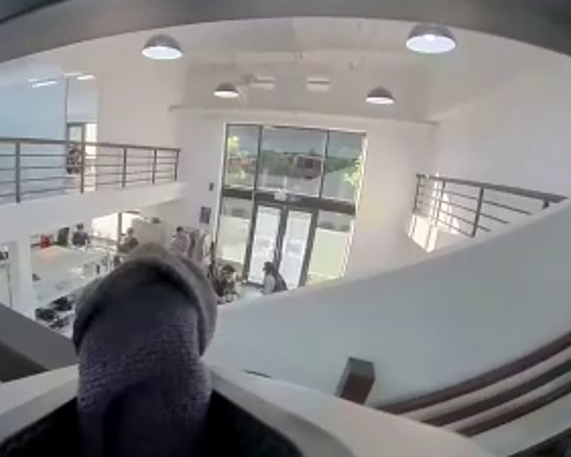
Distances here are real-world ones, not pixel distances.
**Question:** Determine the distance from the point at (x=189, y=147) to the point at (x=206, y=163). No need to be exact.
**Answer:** Roughly 58cm.

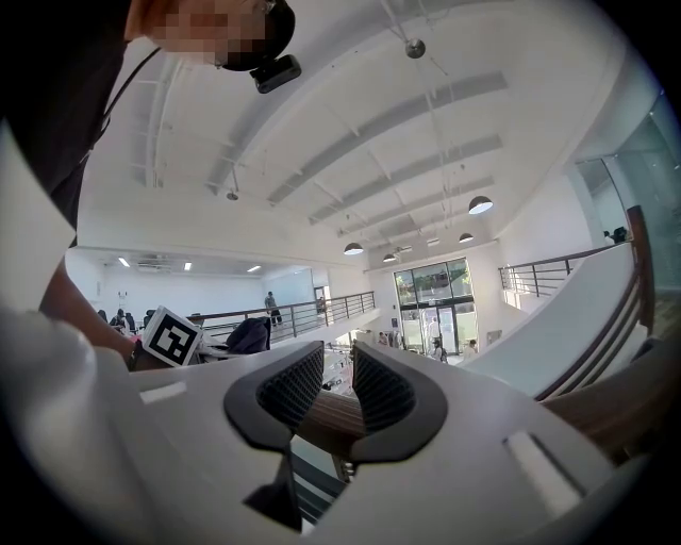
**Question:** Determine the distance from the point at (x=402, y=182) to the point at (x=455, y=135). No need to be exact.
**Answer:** Roughly 148cm.

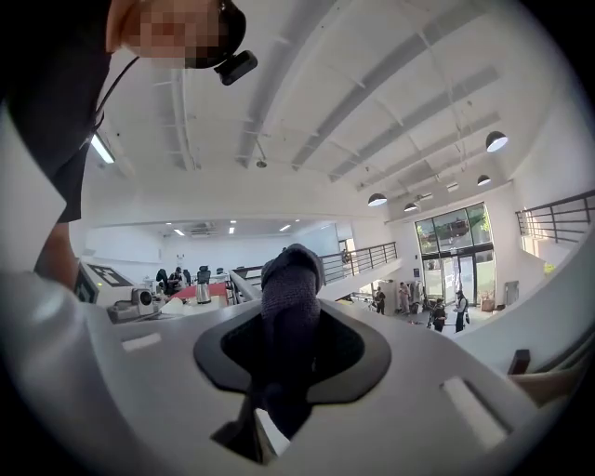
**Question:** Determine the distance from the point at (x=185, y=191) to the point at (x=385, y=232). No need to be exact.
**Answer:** Roughly 763cm.

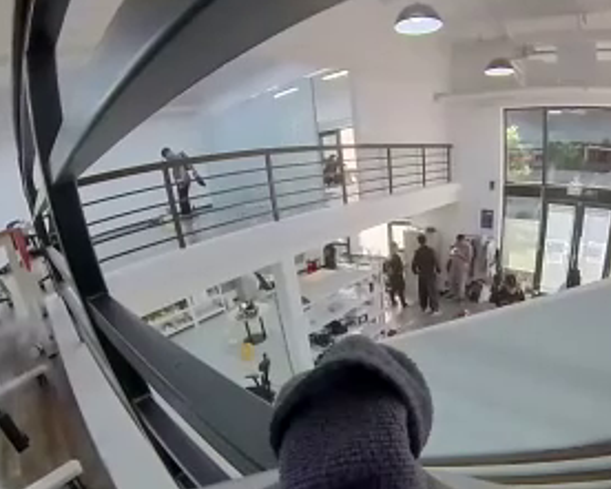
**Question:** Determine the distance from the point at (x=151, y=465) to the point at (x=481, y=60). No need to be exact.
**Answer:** Roughly 749cm.

